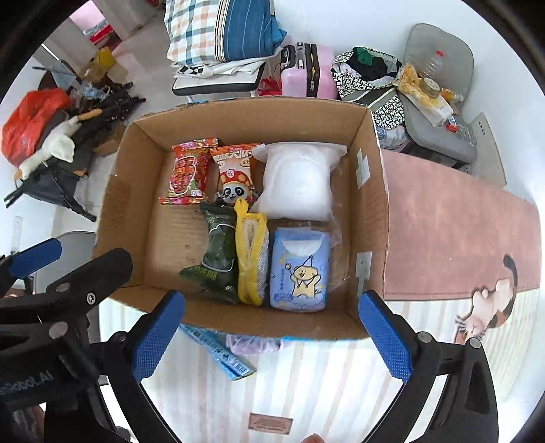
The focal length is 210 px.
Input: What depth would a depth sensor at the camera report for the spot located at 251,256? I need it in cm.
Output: Depth: 23.4 cm.
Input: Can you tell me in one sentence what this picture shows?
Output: A wrist-camera view looks down on an open cardboard box holding several snack packets and other packages, with black and blue gripper parts in the foreground and chairs and bags around it.
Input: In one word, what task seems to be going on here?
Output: Packing
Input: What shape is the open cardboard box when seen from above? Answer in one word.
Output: Rectangular
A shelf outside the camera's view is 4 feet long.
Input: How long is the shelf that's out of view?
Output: 4 feet
